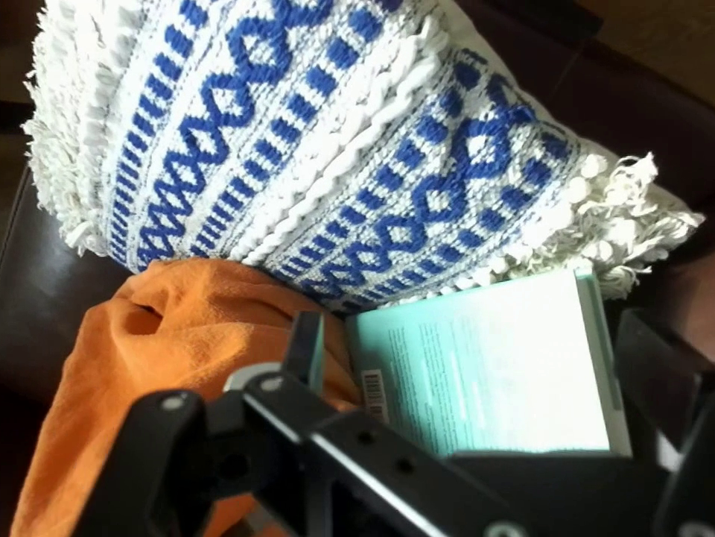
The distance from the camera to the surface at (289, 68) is 0.333 metres.
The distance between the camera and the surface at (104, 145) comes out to 0.451 metres.
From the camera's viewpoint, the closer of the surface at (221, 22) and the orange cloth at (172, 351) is the surface at (221, 22).
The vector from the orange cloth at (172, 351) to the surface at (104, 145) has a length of 0.179 metres.
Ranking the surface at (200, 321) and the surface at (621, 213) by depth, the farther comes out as the surface at (200, 321).
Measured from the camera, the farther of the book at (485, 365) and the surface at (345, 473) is the book at (485, 365).
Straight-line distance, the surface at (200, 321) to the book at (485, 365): 0.239 metres.
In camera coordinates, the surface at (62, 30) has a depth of 0.394 metres.
